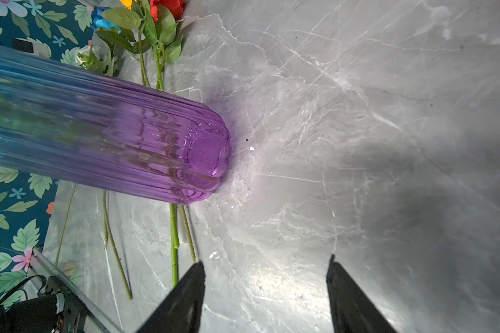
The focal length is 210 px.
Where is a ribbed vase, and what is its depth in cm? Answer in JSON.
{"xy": [114, 130], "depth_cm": 15.9}
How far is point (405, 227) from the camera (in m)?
0.14
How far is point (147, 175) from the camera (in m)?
0.18
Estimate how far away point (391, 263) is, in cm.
13.5
